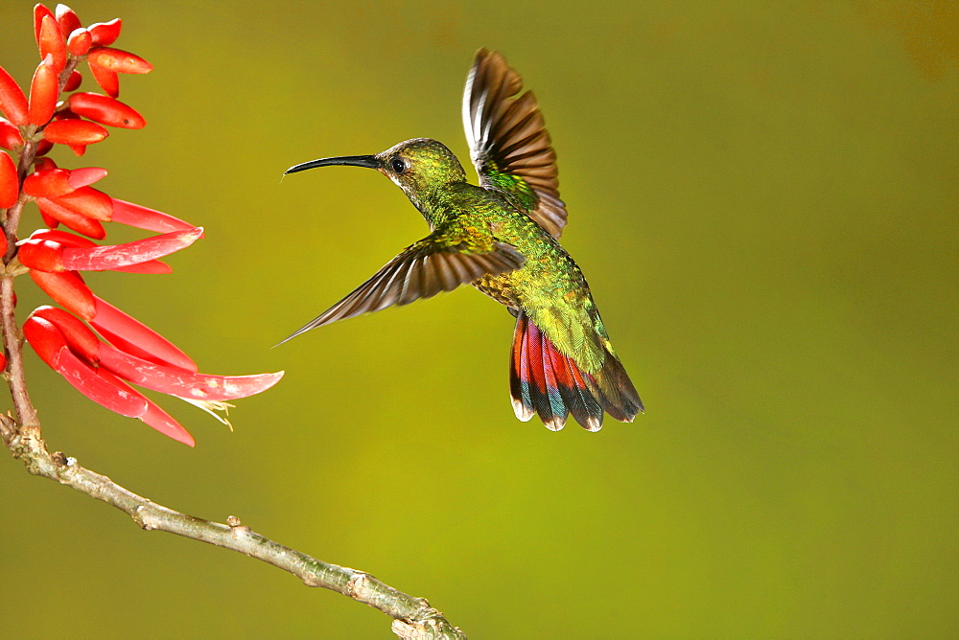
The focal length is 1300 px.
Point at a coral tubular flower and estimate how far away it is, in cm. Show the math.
Location: (128, 370)
Edge pixels: (28, 339), (269, 387)
Size in the image = √((269 - 28)² + (387 - 339)²) = 246 px
Real size ≈ 5.6 cm
Distance from the camera = focal length · real size / size in the image = 1300 · 5.6 / 246 = 29.6 cm
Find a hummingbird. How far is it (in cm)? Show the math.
Location: (499, 250)
Edge pixels: (470, 69), (588, 428)
Size in the image = √((588 - 470)² + (428 - 69)²) = 378 px
Real size ≈ 10.5 cm
Distance from the camera = focal length · real size / size in the image = 1300 · 10.5 / 378 = 36.1 cm
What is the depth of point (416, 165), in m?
0.344
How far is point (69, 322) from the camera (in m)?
0.299
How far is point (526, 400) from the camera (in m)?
0.349
